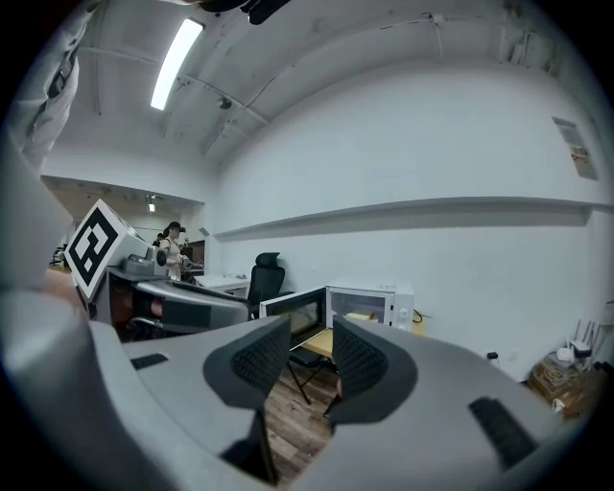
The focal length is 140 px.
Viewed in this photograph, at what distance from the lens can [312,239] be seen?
54.79 inches

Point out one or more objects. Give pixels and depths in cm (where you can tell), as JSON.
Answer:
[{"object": "person", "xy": [174, 241]}, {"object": "microwave", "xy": [369, 306], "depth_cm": 85.4}]

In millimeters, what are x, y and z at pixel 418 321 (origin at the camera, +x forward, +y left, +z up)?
(686, -655, -456)

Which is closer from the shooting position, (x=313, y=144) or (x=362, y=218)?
(x=362, y=218)

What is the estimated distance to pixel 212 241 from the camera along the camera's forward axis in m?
2.54

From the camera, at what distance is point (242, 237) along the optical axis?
2123 mm

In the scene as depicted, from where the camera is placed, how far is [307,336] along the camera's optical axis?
2.104 feet

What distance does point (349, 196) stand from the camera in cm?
104.3

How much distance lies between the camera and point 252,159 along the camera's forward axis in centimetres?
191.0

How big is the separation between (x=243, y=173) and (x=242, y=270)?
1524 mm

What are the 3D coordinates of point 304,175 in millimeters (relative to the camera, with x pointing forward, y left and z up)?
(1309, 43, 666)

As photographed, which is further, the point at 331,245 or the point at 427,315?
the point at 331,245

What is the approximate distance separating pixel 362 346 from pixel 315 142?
1624mm

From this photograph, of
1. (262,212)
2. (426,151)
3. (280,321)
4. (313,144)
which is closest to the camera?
(280,321)

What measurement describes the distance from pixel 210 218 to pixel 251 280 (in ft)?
6.34

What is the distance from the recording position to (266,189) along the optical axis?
5.342ft

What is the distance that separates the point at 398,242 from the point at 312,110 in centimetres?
171.8

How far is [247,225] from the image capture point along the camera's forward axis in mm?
1791
